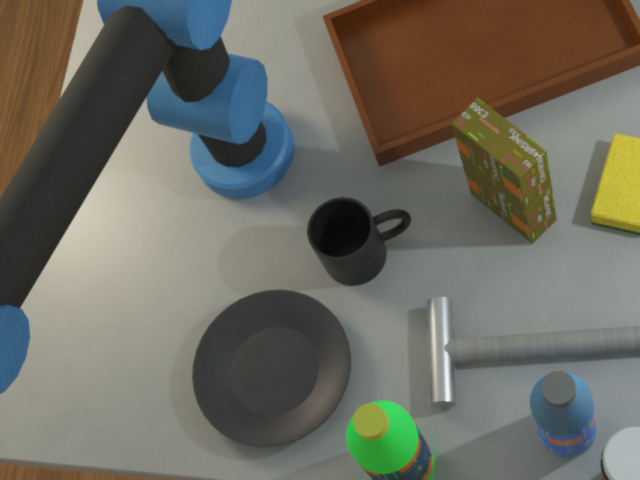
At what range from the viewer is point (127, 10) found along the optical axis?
115.9 cm

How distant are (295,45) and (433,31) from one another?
0.538 ft

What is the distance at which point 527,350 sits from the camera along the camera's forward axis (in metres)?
1.261

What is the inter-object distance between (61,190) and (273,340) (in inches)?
12.10

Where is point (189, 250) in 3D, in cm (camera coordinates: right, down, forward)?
(-14.6, 1.2, 141.8)

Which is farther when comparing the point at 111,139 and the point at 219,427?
the point at 219,427

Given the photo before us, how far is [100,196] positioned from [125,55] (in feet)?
1.140

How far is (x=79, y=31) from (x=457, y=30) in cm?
47.3

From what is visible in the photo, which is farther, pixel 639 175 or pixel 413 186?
pixel 413 186

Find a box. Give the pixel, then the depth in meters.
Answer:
[505,170], 1.199 meters

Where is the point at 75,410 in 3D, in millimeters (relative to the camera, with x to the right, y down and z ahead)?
(-265, 185, 1373)

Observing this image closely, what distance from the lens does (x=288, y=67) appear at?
1.482 meters

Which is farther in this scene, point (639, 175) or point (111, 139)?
point (639, 175)

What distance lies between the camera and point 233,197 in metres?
1.422

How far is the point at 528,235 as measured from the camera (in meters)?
1.312

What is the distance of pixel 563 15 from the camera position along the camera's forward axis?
142.2 centimetres

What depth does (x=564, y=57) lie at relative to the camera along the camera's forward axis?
1.401 metres

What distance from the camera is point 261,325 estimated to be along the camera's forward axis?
4.447 feet

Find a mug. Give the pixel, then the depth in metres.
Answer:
(347, 234), 1.376 metres
